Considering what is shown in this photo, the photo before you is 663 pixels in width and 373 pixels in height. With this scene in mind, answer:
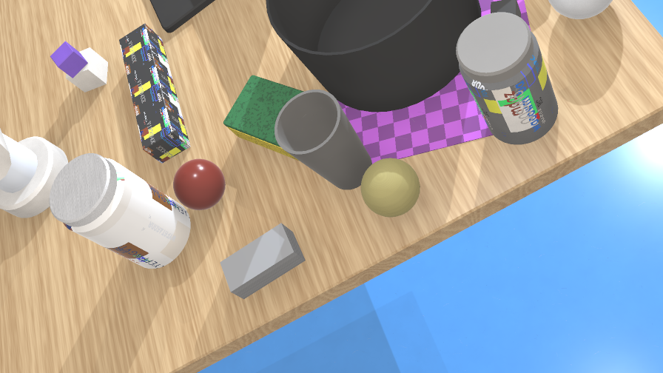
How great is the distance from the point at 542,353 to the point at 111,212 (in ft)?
3.421

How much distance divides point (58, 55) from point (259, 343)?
993 millimetres

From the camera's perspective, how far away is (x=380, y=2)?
83.9 centimetres

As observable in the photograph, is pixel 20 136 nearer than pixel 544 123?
No

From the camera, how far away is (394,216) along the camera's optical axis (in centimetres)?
69.9

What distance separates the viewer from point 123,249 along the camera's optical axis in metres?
0.765

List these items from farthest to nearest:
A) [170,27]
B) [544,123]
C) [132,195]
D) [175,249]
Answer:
[170,27] → [175,249] → [132,195] → [544,123]

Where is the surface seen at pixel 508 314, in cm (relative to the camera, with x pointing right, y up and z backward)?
(37.1, -26.8, -153.9)

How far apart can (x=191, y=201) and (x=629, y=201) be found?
1.070 m

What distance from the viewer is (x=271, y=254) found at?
0.734 metres

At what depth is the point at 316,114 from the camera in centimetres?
72.2

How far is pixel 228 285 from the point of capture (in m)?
0.741

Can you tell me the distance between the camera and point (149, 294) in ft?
2.665

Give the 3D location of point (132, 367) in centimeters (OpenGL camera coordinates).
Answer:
(-21.1, -19.2, -78.1)

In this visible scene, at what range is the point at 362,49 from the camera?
2.215ft

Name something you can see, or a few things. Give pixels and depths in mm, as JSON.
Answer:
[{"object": "cube", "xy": [69, 59], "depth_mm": 946}, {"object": "jar", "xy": [119, 211], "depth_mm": 722}, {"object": "block", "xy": [262, 261], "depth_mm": 735}]

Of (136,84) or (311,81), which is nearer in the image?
(311,81)

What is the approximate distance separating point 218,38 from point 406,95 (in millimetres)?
303
